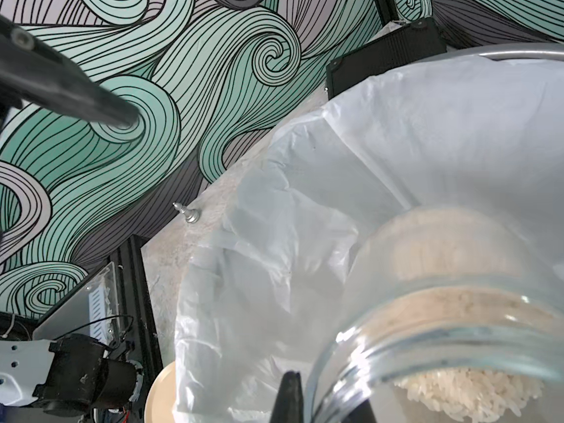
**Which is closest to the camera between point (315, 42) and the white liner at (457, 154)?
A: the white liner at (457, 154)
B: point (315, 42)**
A: the white liner at (457, 154)

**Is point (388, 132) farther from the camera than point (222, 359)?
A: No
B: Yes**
B: Yes

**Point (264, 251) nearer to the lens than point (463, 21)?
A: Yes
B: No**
A: Yes

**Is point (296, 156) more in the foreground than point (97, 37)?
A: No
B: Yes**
B: Yes

